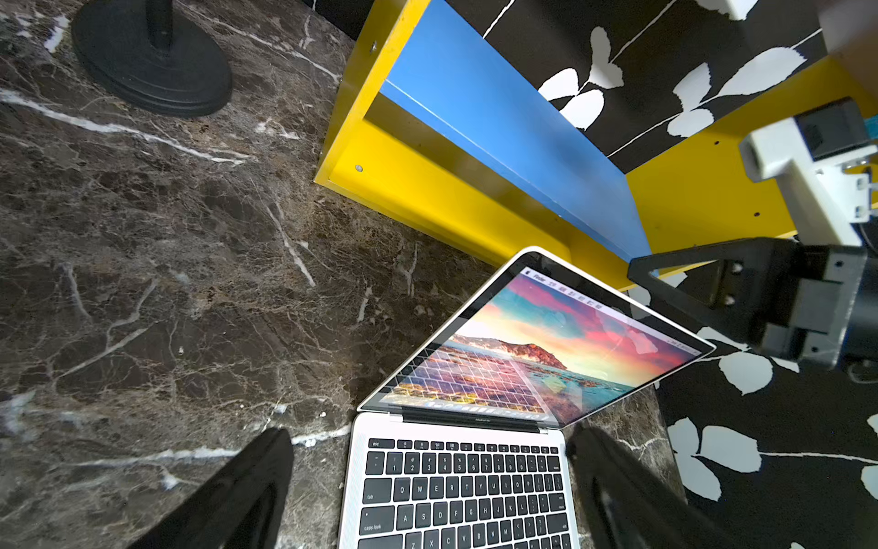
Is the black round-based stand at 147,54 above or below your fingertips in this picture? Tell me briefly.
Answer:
The black round-based stand at 147,54 appears above the fingertips in the picture.
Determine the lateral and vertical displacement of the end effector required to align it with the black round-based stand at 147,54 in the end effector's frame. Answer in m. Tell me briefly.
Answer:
Move the gripper 0.240m left and 0.121m up.
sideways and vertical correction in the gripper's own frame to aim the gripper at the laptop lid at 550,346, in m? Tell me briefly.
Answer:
Move the gripper 0.092m right and 0.070m down.
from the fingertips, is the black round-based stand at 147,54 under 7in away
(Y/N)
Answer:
N
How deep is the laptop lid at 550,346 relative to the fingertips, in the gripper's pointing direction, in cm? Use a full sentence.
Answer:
The axial distance from the jaws to the laptop lid at 550,346 is 12.3cm.
